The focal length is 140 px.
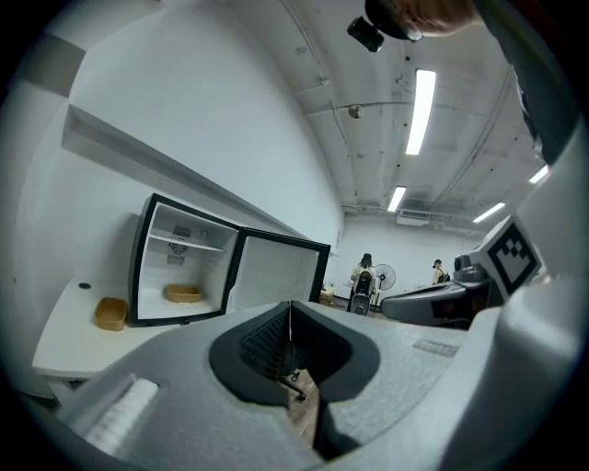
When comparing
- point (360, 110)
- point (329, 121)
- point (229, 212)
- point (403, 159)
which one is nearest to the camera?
point (229, 212)

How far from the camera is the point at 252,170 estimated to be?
3.321ft

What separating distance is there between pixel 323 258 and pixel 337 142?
236.4 cm

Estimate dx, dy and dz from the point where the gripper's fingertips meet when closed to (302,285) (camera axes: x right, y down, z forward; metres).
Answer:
(0.029, 0.163, 0.448)

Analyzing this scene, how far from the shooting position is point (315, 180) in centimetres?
215.8

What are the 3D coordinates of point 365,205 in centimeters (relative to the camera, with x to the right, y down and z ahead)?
(242.4, -94.9, 430.5)

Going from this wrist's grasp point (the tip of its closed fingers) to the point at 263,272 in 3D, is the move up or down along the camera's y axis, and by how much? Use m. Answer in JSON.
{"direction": "down", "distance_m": 0.119}

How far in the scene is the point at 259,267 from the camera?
602 millimetres

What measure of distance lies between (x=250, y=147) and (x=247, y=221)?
628 mm

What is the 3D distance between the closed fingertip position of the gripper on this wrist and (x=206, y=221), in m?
0.553

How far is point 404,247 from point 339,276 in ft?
7.906

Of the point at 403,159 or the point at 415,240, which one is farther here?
the point at 415,240

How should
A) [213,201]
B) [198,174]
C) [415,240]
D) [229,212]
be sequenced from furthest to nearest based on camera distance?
[415,240]
[229,212]
[213,201]
[198,174]

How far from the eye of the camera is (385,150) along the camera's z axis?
213.4 centimetres

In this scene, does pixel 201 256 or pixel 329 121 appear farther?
pixel 329 121

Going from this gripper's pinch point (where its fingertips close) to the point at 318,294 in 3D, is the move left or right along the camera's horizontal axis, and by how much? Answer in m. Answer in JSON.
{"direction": "right", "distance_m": 0.097}

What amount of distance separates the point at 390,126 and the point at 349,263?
4020mm

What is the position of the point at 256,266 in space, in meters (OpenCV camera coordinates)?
(-0.167, 0.147, 0.605)

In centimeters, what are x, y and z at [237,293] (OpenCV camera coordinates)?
(-25.7, 27.8, 58.8)

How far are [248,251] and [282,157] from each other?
112.8 cm

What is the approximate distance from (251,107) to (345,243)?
4.660 m

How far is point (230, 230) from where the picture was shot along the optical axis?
0.667 m

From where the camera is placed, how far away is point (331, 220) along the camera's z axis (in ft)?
10.718

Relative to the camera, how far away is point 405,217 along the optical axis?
354.9 cm

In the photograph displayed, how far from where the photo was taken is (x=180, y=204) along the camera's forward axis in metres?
0.410

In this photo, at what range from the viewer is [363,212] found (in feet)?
15.430

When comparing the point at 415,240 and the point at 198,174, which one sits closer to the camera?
the point at 198,174
